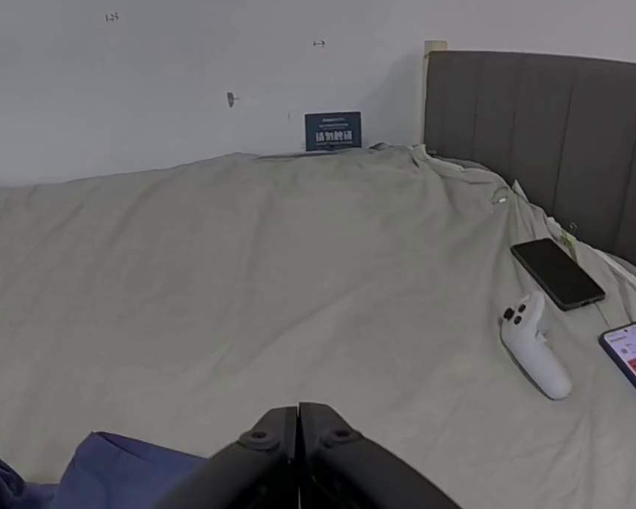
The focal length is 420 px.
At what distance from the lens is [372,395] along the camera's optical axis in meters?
0.383

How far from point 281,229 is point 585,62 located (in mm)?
578

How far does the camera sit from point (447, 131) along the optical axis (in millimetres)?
1046

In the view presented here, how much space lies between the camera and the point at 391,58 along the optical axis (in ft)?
3.957

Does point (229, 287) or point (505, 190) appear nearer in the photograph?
point (229, 287)

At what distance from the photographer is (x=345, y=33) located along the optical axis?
3.765 feet

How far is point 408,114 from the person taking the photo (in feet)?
4.249

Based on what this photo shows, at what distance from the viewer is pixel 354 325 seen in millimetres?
471

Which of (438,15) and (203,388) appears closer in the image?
(203,388)

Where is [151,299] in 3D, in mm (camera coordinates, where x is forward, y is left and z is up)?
(520, 216, -61)

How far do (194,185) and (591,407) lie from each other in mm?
882

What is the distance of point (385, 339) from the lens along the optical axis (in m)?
0.449

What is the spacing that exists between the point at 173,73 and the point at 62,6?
416 millimetres

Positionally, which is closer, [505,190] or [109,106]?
[505,190]

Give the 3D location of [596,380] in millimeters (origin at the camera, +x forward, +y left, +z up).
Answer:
(367, -288, -135)

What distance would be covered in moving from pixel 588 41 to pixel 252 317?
1650mm

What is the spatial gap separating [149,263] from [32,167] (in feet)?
2.866

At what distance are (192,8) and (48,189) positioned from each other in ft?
2.150

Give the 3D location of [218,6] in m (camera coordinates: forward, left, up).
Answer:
(1.047, 0.284, 0.706)

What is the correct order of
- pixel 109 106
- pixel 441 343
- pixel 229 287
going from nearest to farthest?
1. pixel 441 343
2. pixel 229 287
3. pixel 109 106

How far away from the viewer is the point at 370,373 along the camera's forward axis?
40.8 centimetres

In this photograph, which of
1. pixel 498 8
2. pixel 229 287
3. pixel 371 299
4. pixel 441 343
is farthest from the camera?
pixel 498 8

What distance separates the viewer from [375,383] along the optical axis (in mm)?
395
